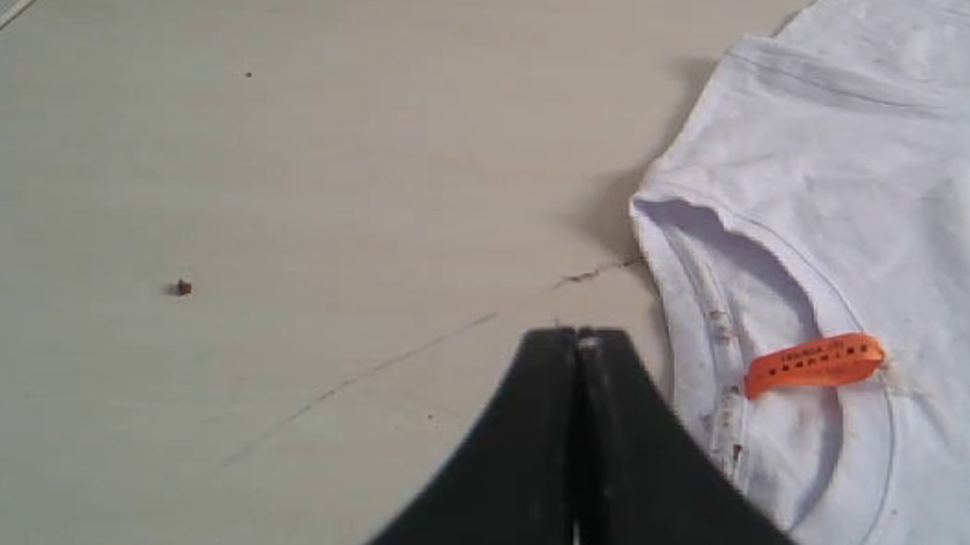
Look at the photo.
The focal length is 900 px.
Prompt: If you cut the picture in two and binned the half with the ribbed collar, which half, left or right, did you bin?
Response: right

Prompt: If this photo were rotated 180 degrees, would the ribbed collar end up to the left or right of the little orange tag at (816, 362)?
Response: right

Prompt: If the camera were level and pointing due north, would the little orange tag at (816, 362) be toward the east or west?
Response: east

